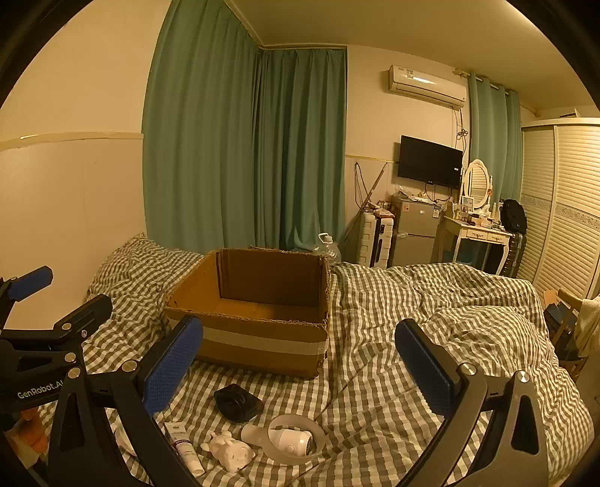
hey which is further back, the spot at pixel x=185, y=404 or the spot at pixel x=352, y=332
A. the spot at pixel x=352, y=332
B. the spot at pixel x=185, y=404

A.

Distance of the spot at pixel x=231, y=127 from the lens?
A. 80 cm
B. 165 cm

B.

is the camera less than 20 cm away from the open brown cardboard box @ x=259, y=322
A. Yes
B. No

B.

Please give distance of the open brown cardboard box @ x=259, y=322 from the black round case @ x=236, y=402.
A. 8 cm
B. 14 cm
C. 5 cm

B.

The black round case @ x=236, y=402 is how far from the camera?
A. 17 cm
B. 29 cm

B.

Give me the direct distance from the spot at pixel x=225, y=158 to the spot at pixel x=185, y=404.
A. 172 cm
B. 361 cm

A.

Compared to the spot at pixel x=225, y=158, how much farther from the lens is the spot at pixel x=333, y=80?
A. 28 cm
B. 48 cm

A.

